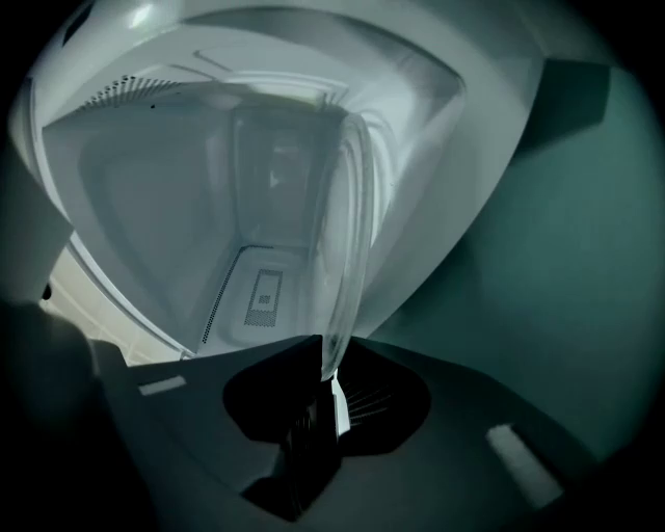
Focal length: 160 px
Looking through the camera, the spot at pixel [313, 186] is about 28 centimetres away.
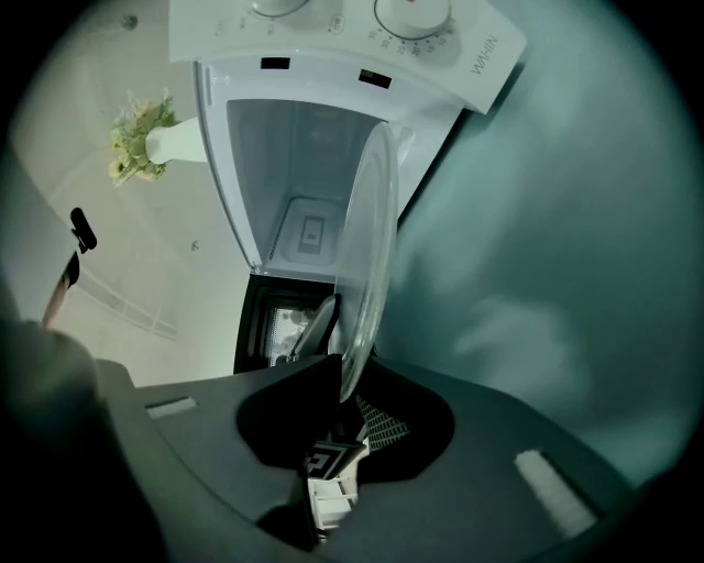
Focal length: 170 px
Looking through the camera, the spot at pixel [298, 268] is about 33 centimetres away.
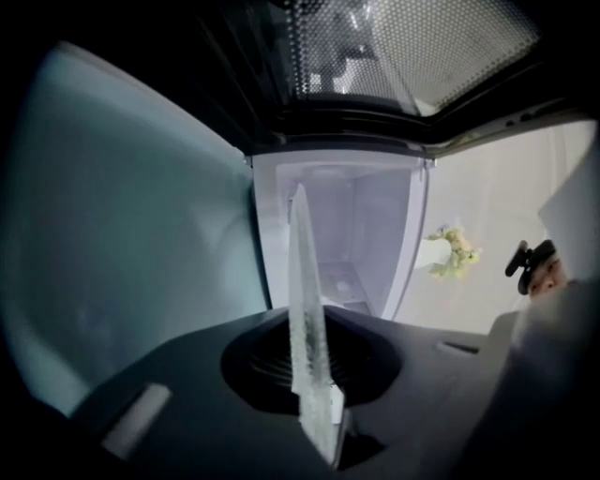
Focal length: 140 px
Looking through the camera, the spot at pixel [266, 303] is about 23 centimetres away.
